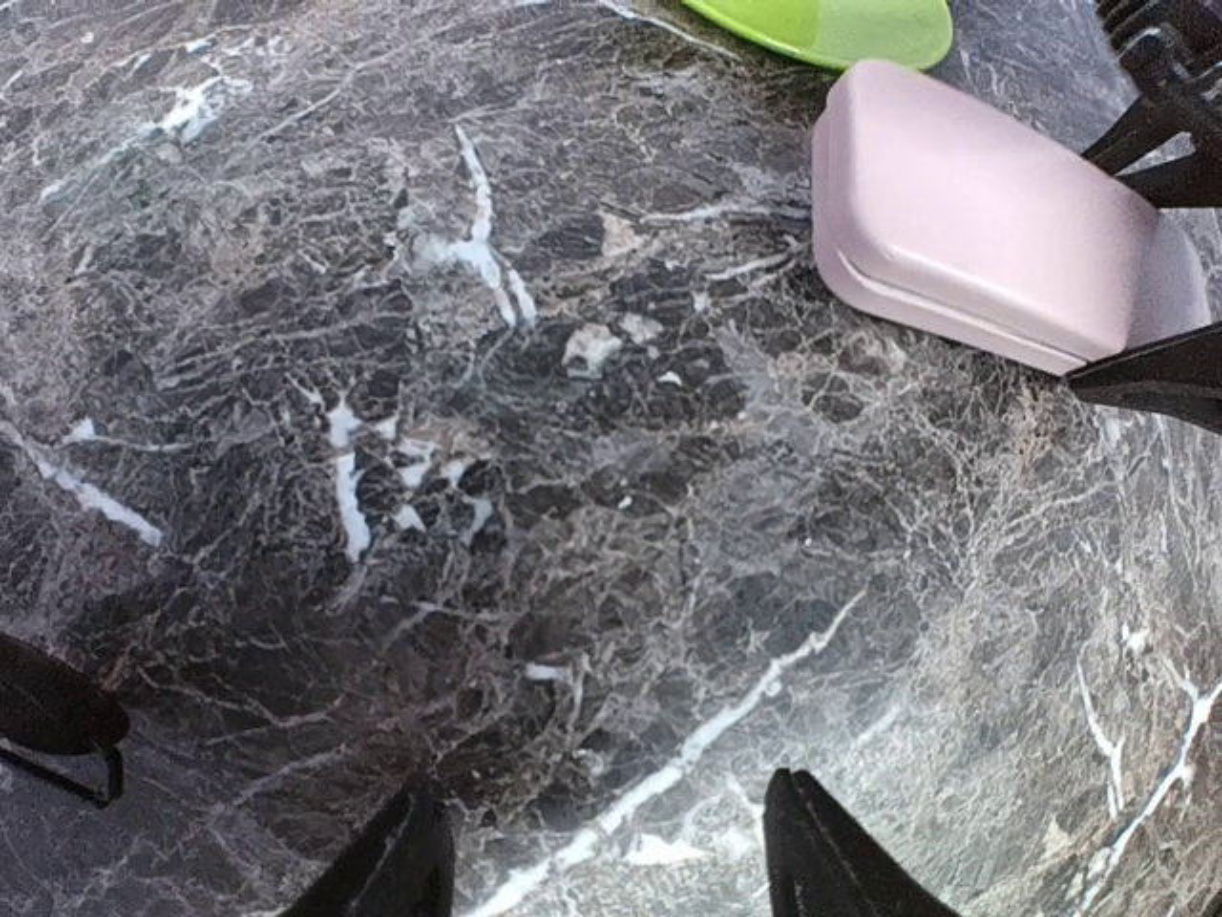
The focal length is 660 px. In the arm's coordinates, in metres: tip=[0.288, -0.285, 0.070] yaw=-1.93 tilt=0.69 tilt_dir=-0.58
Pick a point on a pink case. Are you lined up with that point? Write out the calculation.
Pink case: pixel (965, 230)
Going straight down, the gripper lands at: (566, 745)
Error right in the picture ~ 0.097 m
Error up in the picture ~ 0.122 m
Picture right, in the arm's axes = (cos(yaw), sin(yaw)) = (cos(-1.93), sin(-1.93)) = (-0.352, -0.936)
Picture up, in the arm's axes = (-sin(yaw), cos(yaw)) = (0.936, -0.352)
Move = error right * picture right + error up * picture up = 0.097 * (-0.352, -0.936) + 0.122 * (0.936, -0.352) = (0.080, -0.134) m
Goal = tip + move = (0.288, -0.285) + (0.080, -0.134) = (0.368, -0.419) m
Distance to move = sqrt(0.080**2 + (-0.134)**2) = 0.156 m
Lined up (within 0.02 m)? 0.156 >= 0.02, so no
